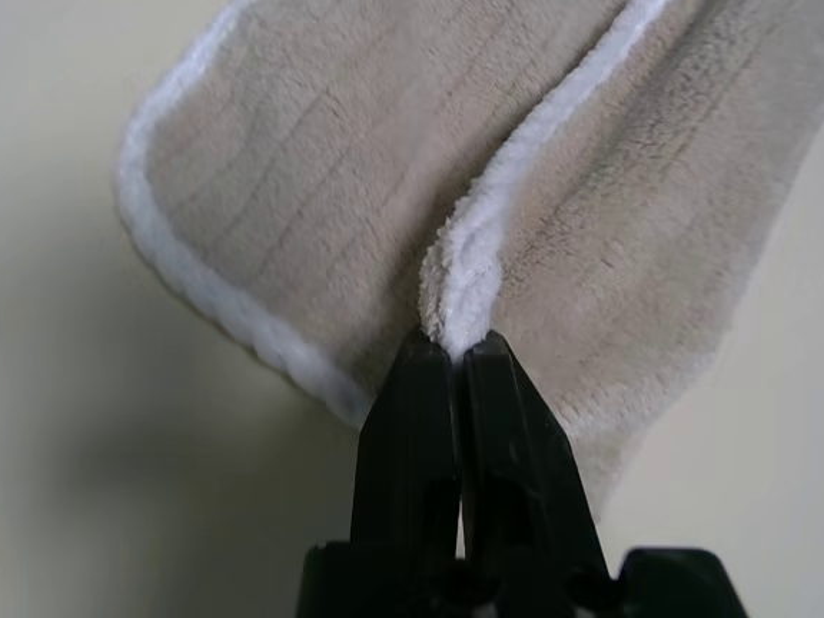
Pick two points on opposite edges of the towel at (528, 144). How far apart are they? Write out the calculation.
Physical span: about 16.6 cm
Edge pixels: (227, 7), (760, 251)
Span in pixels = sqrt((760 - 227)^2 + (251 - 7)^2) = 586 px
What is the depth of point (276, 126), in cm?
14.9
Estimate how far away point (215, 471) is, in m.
0.131
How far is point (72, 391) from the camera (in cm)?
12.9
